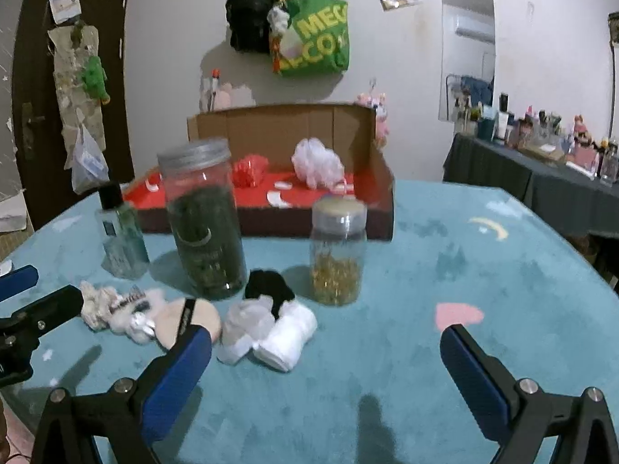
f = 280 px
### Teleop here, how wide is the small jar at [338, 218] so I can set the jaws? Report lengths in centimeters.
approx. 4.1 cm

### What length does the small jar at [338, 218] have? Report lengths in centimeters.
approx. 8.5 cm

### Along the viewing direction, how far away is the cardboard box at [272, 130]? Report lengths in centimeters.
approx. 49.6 cm

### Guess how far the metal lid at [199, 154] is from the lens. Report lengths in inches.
approx. 6.6 in

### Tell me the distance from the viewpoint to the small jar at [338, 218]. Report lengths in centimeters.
approx. 18.8 cm

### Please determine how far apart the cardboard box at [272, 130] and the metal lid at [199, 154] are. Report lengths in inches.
approx. 14.5 in

